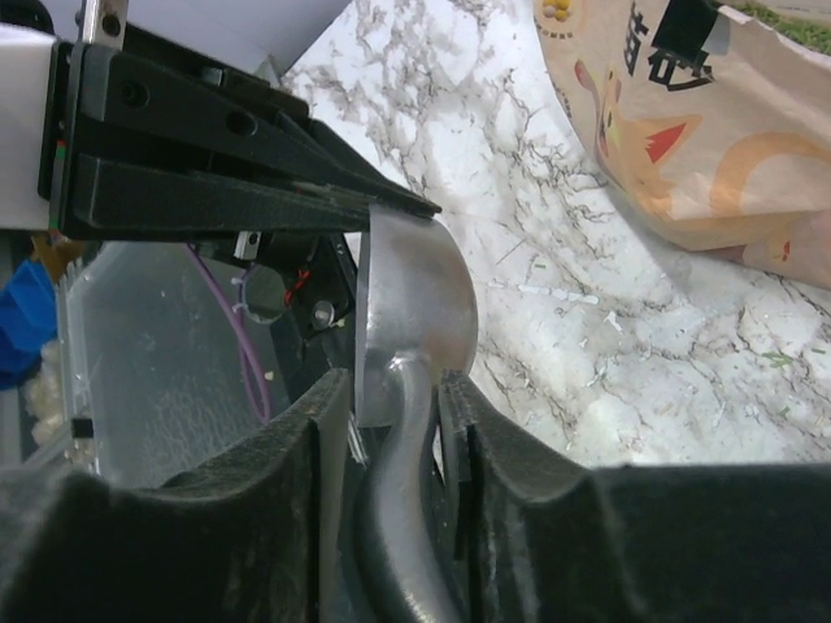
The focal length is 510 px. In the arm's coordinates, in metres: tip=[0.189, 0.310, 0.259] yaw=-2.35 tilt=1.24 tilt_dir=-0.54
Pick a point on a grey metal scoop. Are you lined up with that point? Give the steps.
Grey metal scoop: pixel (417, 299)
Spot straight below the gripper: (397, 377)
Gap right in the picture ~ 0.002 m
Gap up in the picture ~ 0.025 m
Picture right, in the arm's axes = (cos(yaw), sin(yaw)) = (cos(-2.35), sin(-2.35)) = (-0.703, -0.711)
Picture up, in the arm's axes = (-sin(yaw), cos(yaw)) = (0.711, -0.703)
Move = gap right * picture right + gap up * picture up = 0.002 * (-0.703, -0.711) + 0.025 * (0.711, -0.703) = (0.016, -0.019) m
Target = tip + move = (0.189, 0.310) + (0.016, -0.019) = (0.205, 0.291) m
Length of the move = sqrt(0.016**2 + (-0.019)**2) = 0.025 m
Lined up (within 0.02 m)? 0.025 >= 0.02, so no
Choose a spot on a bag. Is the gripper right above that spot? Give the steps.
Bag: pixel (696, 107)
Spot straight below the gripper: (397, 377)
Gap right in the picture ~ 0.087 m
Gap up in the picture ~ 0.114 m
Picture right, in the arm's axes = (cos(yaw), sin(yaw)) = (cos(-2.35), sin(-2.35)) = (-0.703, -0.711)
Picture up, in the arm's axes = (-sin(yaw), cos(yaw)) = (0.711, -0.703)
Move = gap right * picture right + gap up * picture up = 0.087 * (-0.703, -0.711) + 0.114 * (0.711, -0.703) = (0.020, -0.142) m
Target = tip + move = (0.189, 0.310) + (0.020, -0.142) = (0.209, 0.168) m
Length of the move = sqrt(0.020**2 + (-0.142)**2) = 0.143 m
Lined up (within 0.02 m)? 0.143 >= 0.02, so no
